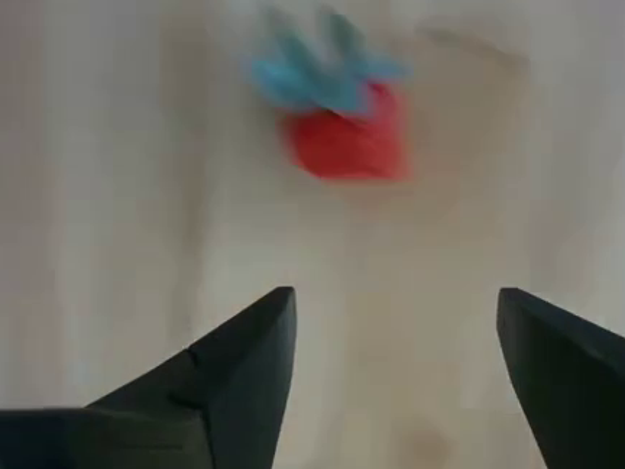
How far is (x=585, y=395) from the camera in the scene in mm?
70

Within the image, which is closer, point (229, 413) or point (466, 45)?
point (229, 413)

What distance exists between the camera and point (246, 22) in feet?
0.432

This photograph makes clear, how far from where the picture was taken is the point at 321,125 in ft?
0.444

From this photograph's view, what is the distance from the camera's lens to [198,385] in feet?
0.212

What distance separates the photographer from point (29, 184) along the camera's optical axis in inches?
5.76

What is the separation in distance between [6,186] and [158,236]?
0.044 metres

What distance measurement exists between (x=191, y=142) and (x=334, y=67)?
0.047 metres

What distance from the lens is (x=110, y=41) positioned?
0.134m

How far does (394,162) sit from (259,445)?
91 millimetres

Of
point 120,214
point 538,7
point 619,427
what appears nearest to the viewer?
point 619,427

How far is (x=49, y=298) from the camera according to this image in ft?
0.516

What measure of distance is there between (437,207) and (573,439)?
3.35 inches

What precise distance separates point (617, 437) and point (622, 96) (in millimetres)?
116

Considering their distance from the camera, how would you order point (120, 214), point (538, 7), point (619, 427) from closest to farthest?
1. point (619, 427)
2. point (538, 7)
3. point (120, 214)

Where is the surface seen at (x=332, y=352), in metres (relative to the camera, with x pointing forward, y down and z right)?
(0.163, 0.041, 0.007)

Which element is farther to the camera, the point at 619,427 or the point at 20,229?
the point at 20,229

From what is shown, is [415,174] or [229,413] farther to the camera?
[415,174]

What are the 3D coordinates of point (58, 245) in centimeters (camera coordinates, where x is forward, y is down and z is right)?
(15.2, 0.3, -7.6)

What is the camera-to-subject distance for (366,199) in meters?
0.147

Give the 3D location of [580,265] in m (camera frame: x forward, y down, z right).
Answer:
(0.153, 0.011, 0.093)

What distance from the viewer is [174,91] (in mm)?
138

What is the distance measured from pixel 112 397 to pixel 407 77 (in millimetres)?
112
